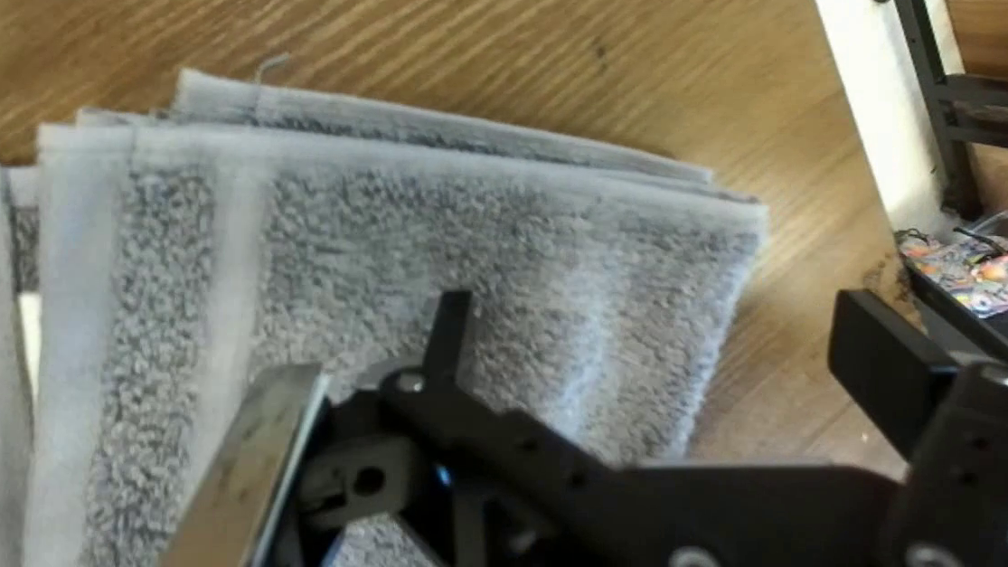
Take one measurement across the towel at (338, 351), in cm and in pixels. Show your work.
Physical size ≈ 16.9 cm
Edge pixels: (45, 341), (713, 366)
Size in the image = √((713 − 45)² + (366 − 341)²) = 668 px
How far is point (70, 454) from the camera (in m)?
0.147
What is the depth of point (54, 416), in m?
0.145
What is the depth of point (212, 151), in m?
0.140
